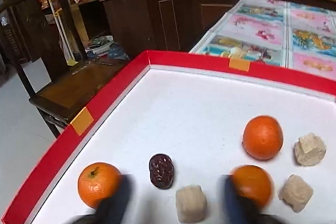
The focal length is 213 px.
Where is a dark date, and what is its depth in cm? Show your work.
Position in the image: (161, 175)
Opposite edges: (162, 153), (162, 189)
Size in the image = 189 - 153 = 36 px
Actual size ≈ 2.7 cm
Distance = focal length * actual size / size in the image = 213 * 2.7 / 36 = 16.0 cm
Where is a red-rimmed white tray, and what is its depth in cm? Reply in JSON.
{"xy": [196, 59], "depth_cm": 25.6}
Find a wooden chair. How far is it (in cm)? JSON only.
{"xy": [75, 91], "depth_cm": 83.4}
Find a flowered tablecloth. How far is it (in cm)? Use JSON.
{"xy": [316, 42], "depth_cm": 34.2}
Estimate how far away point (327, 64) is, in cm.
28.2
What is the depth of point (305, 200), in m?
0.119
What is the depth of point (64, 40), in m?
1.663
